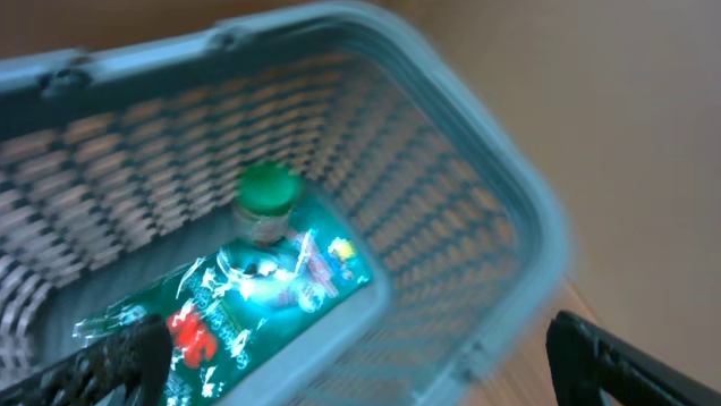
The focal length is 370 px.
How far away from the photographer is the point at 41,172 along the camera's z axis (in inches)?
9.32

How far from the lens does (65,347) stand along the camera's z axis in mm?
342

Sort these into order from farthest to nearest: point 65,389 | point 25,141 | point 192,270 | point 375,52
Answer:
point 192,270 > point 375,52 > point 25,141 > point 65,389

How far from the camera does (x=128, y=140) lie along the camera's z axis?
0.257 meters

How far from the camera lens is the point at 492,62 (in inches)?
24.87

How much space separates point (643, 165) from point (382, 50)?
0.427 meters

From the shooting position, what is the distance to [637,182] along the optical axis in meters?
0.514

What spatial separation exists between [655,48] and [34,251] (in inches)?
26.76

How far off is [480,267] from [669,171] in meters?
0.346

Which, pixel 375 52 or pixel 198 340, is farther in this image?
pixel 198 340

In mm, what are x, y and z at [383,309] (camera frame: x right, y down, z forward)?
(29, 131, 456)

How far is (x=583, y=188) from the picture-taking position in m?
0.579

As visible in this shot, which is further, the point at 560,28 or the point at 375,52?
the point at 560,28

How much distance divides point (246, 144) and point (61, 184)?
14.8 cm

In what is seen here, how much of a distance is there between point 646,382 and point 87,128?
11.32 inches

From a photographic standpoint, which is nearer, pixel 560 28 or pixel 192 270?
pixel 192 270

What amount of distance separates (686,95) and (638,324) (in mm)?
359

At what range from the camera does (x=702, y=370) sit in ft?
1.735

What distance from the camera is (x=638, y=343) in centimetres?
59.0

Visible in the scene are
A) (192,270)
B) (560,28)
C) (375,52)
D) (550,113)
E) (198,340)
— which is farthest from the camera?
(550,113)

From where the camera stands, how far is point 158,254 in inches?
15.66

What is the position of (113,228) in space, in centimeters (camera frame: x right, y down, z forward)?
(-22.6, 2.3, 33.6)

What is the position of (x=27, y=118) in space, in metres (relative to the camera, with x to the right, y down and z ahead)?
(-0.182, -0.046, 0.201)
